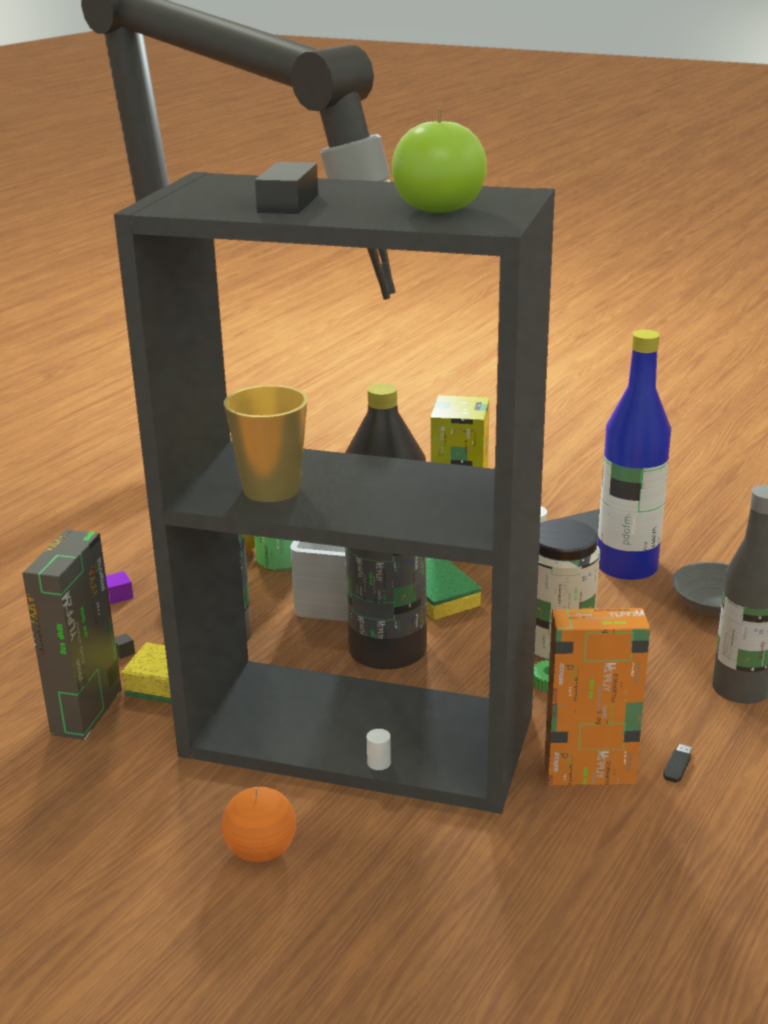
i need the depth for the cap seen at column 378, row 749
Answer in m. 1.18
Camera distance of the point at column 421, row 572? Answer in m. 1.34
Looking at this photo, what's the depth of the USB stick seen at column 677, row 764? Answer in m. 1.21
